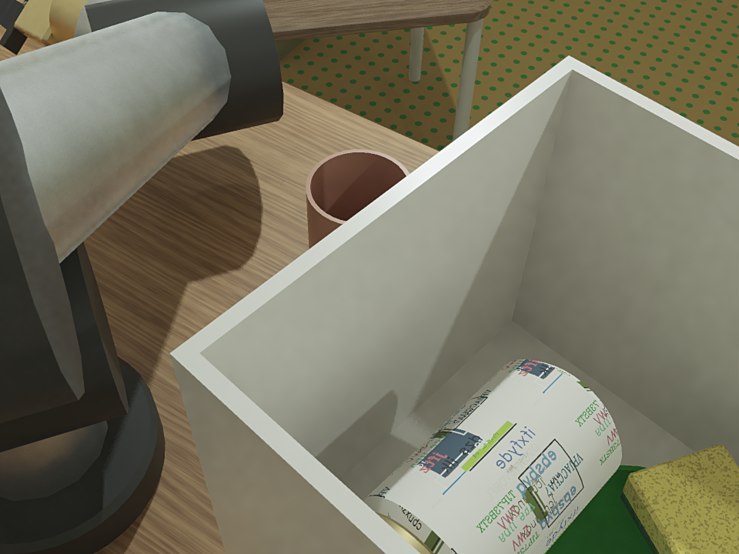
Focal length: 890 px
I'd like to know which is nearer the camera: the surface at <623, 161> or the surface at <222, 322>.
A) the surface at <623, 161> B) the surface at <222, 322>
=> B
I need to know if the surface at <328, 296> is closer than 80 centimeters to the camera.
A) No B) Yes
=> B
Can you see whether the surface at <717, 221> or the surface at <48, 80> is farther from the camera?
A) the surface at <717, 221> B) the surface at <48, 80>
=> A
